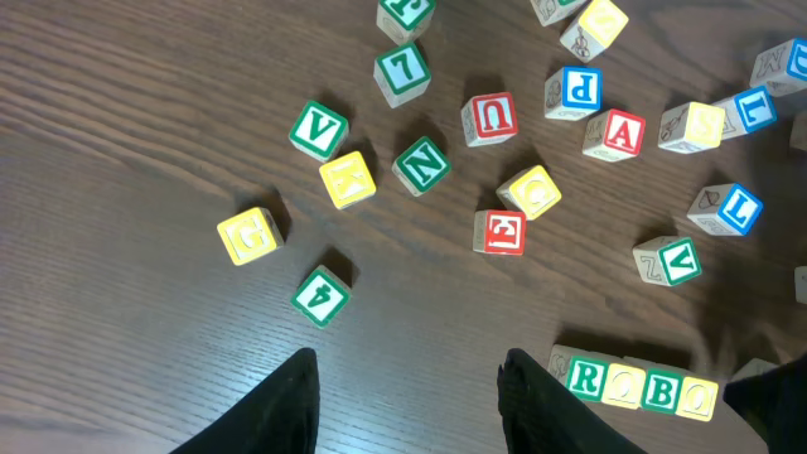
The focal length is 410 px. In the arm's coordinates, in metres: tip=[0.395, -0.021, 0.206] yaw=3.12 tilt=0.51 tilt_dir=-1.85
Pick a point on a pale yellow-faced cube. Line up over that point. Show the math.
Pale yellow-faced cube: at (527, 193)
Where the gripper would land: (364, 282)
Error right in the image ≈ 0.113 m
Error up in the image ≈ 0.065 m
Image right, in the arm's axes = (cos(yaw), sin(yaw)) = (cos(3.12), sin(3.12)) = (-1.000, 0.022)
Image up, in the arm's axes = (-sin(yaw), cos(yaw)) = (-0.022, -1.000)
Move = error right × image right + error up × image up = 0.113 × (-1.000, 0.022) + 0.065 × (-0.022, -1.000) = (-0.114, -0.063) m
Goal = tip + move = (0.395, -0.021) + (-0.114, -0.063) = (0.281, -0.084) m
Distance to move = √((-0.114)² + (-0.063)²) = 0.130 m
Lined up to begin with (within 0.02 m)? 0.130 ≥ 0.02, so no
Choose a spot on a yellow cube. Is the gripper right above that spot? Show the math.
Yellow cube: at (346, 174)
Where the gripper would land: (364, 282)
Error right in the image ≈ -0.015 m
Error up in the image ≈ 0.075 m
Image right, in the arm's axes = (cos(yaw), sin(yaw)) = (cos(3.12), sin(3.12)) = (-1.000, 0.022)
Image up, in the arm's axes = (-sin(yaw), cos(yaw)) = (-0.022, -1.000)
Move = error right × image right + error up × image up = -0.015 × (-1.000, 0.022) + 0.075 × (-0.022, -1.000) = (0.013, -0.075) m
Goal = tip + move = (0.395, -0.021) + (0.013, -0.075) = (0.408, -0.096) m
Distance to move = √(0.013² + (-0.075)²) = 0.076 m
Lined up (within 0.02 m)? 0.076 ≥ 0.02, so no
